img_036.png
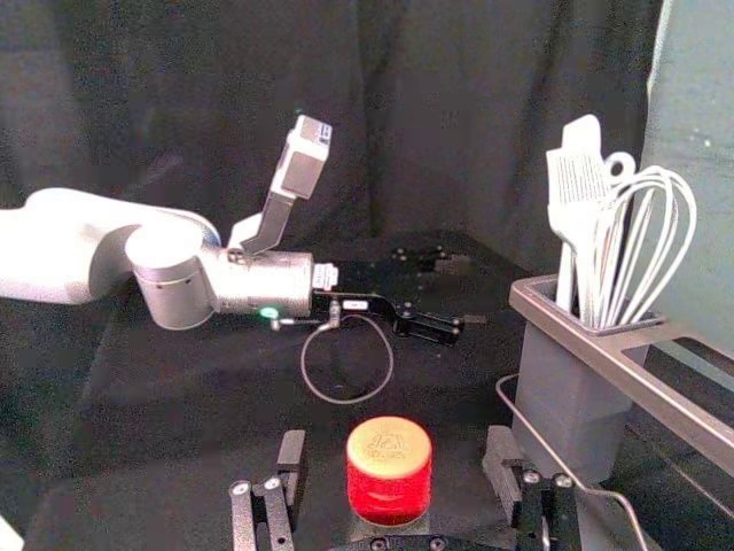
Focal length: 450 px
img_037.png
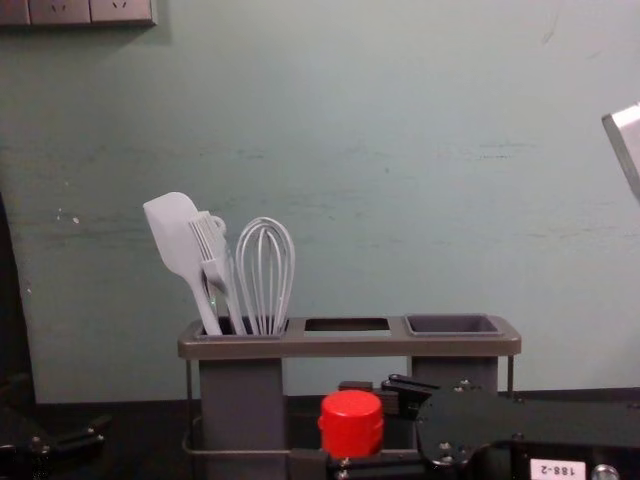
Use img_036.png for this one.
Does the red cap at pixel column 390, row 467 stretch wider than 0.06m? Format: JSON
{"estimate": false}
